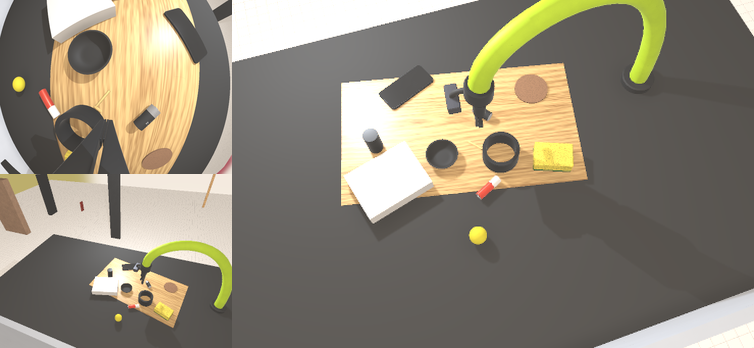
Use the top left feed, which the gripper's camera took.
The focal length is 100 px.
Operator: Need to know: does aligning with the bowl require a leftward move of the jaws? Answer yes or no.
Robot: Yes.
Operator: For the box located at column 76, row 16, what's the left/right correction for the gripper? A rough figure will do.
Robot: Left 0.06 m.
Operator: Sideways and up-down adjustment to point the claw at the roll of tape? A rough figure will do.
Robot: Left 0.10 m / down 0.06 m.
